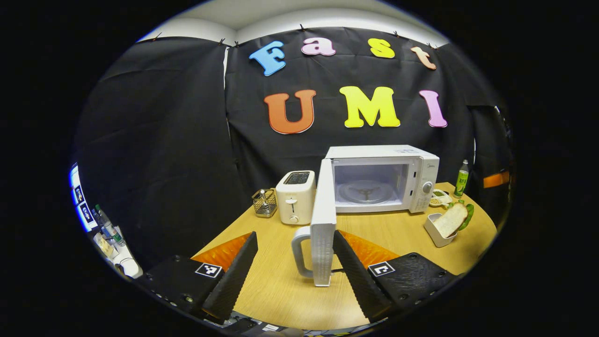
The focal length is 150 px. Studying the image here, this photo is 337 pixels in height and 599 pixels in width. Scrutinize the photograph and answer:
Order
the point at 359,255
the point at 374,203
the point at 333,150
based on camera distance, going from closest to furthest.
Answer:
the point at 359,255 < the point at 374,203 < the point at 333,150

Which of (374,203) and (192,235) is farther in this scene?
(192,235)

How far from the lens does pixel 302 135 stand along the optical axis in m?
0.793

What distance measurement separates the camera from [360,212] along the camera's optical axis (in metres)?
0.487

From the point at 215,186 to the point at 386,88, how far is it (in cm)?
118.9

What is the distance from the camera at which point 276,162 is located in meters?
0.837

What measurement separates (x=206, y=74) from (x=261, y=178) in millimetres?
856

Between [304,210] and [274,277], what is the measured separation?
253 mm

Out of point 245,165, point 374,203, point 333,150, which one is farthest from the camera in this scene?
point 245,165

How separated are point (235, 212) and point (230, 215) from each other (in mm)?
41

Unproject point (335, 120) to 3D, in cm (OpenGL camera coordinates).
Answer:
(20.4, 31.2, -75.3)

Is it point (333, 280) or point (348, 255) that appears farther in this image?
point (333, 280)

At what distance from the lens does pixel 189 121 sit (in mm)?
599

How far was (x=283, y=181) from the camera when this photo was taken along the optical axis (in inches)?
20.24

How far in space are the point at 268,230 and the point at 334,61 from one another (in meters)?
1.041

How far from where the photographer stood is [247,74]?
0.735 metres

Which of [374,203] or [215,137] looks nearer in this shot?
[374,203]

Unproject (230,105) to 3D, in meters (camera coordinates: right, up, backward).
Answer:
(-0.431, 0.476, -0.788)

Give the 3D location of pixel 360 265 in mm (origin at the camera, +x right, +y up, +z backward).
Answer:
(42, -73, -77)

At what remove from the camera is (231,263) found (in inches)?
3.10

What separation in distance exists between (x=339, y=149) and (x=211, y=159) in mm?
668

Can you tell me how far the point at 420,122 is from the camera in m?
0.630

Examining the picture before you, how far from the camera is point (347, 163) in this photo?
1.425ft
